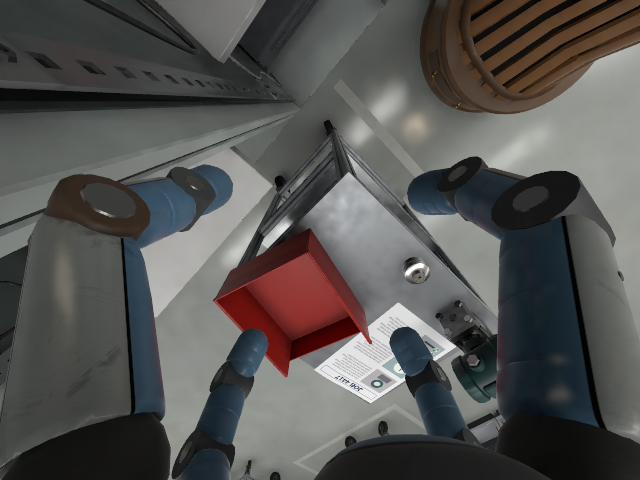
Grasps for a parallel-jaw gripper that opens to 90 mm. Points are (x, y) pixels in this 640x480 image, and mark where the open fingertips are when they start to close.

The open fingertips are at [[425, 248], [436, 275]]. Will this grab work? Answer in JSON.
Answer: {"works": false, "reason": "slips"}

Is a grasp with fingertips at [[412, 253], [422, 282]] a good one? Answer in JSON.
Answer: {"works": true}

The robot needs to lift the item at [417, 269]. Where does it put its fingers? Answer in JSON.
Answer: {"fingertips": [[399, 276], [431, 261]]}

